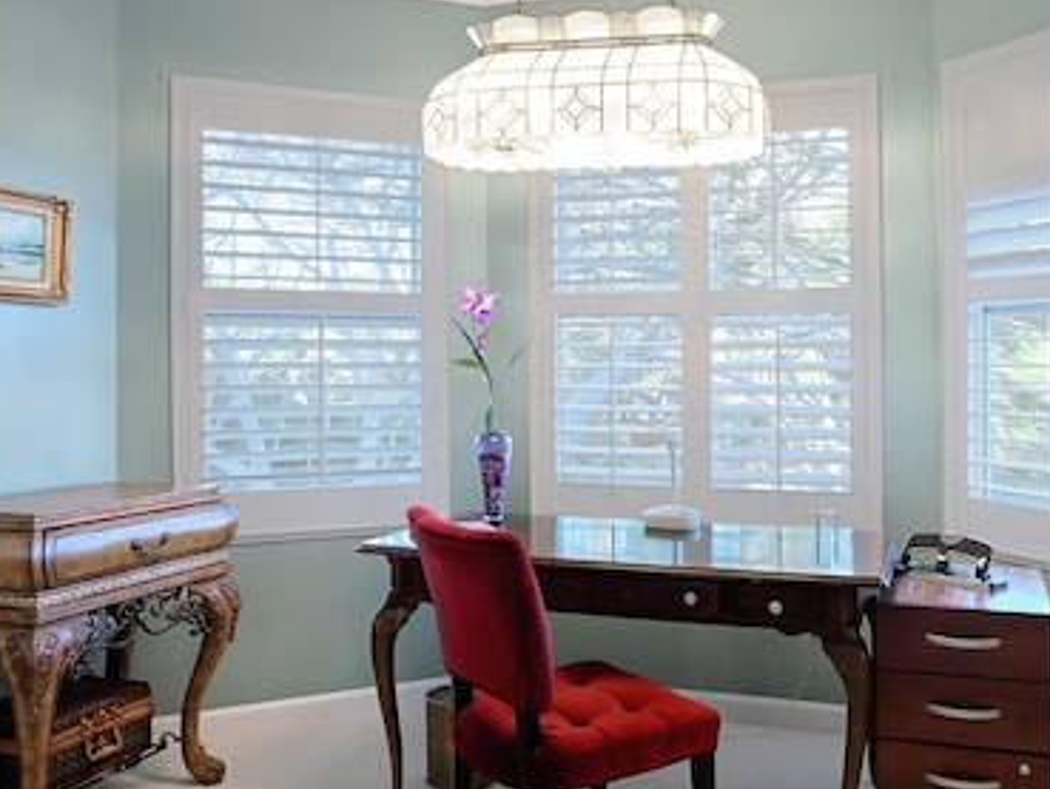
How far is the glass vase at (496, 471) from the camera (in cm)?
321.3
